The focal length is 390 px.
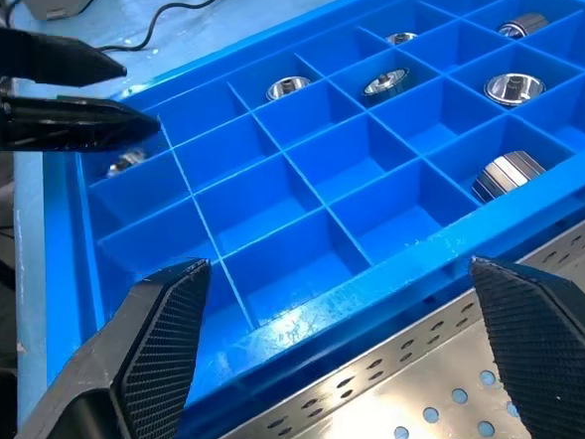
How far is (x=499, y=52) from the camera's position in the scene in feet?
0.803

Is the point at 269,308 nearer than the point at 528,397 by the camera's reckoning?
No

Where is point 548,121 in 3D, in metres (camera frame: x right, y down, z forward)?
(0.149, -0.057, 0.226)

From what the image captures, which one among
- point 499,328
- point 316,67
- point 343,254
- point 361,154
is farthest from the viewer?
point 316,67

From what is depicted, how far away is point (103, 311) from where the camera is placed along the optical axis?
0.165 m

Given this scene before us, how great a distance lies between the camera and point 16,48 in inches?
7.49

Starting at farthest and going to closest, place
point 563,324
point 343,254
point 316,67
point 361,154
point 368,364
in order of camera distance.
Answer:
point 316,67, point 361,154, point 343,254, point 368,364, point 563,324

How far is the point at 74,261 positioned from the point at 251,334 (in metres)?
0.093

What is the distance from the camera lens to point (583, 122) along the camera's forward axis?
22.8 cm

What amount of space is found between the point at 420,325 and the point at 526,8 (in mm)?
257

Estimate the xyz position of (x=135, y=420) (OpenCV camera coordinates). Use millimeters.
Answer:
(-25, 32, 61)

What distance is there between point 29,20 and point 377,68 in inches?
24.47

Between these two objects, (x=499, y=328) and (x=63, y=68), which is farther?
(x=63, y=68)

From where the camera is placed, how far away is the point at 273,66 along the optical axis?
0.294 m

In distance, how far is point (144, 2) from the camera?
582mm

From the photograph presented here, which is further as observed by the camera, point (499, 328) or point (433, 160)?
point (433, 160)

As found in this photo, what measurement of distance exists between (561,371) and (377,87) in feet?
0.746

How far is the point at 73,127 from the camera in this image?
195 mm

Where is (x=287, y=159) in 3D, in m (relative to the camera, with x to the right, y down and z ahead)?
(-0.003, -0.033, 0.215)

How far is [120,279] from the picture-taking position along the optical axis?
0.205m

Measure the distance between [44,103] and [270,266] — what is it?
13.4 cm

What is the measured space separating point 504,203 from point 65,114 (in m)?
0.202

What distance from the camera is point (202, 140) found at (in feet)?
0.799
